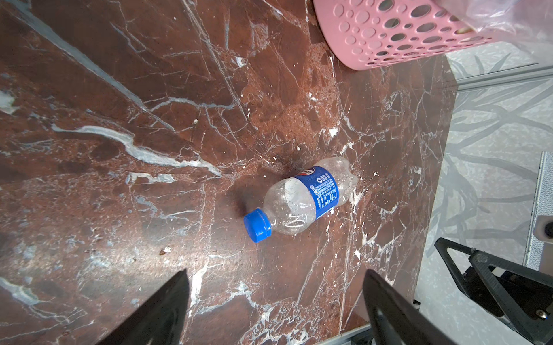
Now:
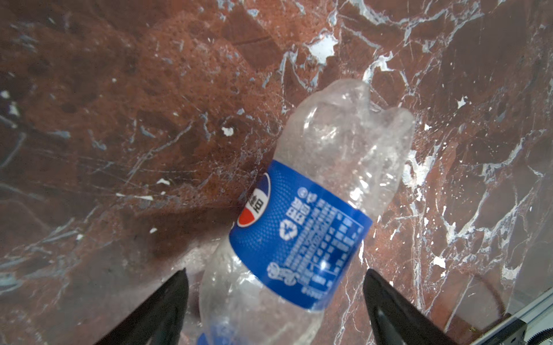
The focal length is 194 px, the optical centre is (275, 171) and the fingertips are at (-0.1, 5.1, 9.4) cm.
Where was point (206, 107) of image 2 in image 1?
[295, 137]
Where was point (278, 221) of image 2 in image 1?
[316, 177]
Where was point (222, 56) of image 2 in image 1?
[305, 122]
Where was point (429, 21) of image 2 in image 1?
[367, 136]
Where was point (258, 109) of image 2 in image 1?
[309, 144]
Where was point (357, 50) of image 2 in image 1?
[343, 136]
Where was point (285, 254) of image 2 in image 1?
[316, 185]
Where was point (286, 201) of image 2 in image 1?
[320, 174]
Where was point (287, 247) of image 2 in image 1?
[318, 184]
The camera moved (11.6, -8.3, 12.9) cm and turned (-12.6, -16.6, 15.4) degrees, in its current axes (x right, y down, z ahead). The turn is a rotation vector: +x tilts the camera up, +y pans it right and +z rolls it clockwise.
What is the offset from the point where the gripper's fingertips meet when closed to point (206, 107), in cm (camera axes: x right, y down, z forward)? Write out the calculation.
Match in image 1: (295, 137)
Lens distortion: small
With the camera's turn undone = (295, 137) rotated by (12.6, 16.6, -15.4) degrees = (341, 73)
Parallax in x = 341 - 206 = 135 px
Pixels from centre = 341 - 275 = 66 px
Depth = (focal length * move right - pixels from centre * move ahead) / parallax = (194 * 11.6 - 66 * 12.9) / 135 = (2250.4 - 851.4) / 135 = 1399 / 135 = 10.4 cm
Right of the camera = (x - centre x) * depth / focal length = (206 - 275) * 10.4 / 194 = -3.7 cm
Down from the camera = (y - centre y) * depth / focal length = (107 - 171) * 10.4 / 194 = -3.4 cm
Offset = (right, down, depth) - fingertips = (-3.7, -3.4, 10.4) - (-0.1, 5.1, 9.4) = (-3.6, -8.5, 1.0) cm
Would the fingertips close on that exact spot? no
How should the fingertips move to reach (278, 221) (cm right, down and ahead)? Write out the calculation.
Match in image 1: (316, 177)
Lens distortion: small
With the camera's turn undone = (316, 177) rotated by (12.6, 16.6, -15.4) degrees = (376, 111)
Parallax in y = 111 - 221 = -110 px
Pixels from centre = 111 - 171 = -60 px
Depth = (focal length * move down - pixels from centre * move ahead) / parallax = (194 * (-8.3) - (-60) * 12.9) / (-110) = (-1610.2 - (-774)) / (-110) = -836.2 / (-110) = 7.6 cm
Right of the camera: about 0.1 cm
Down from the camera: about 1.8 cm
Offset = (right, down, depth) - fingertips = (0.1, 1.8, 7.6) - (-0.1, 5.1, 9.4) = (0.2, -3.3, -1.8) cm
Would the fingertips close on that exact spot? no
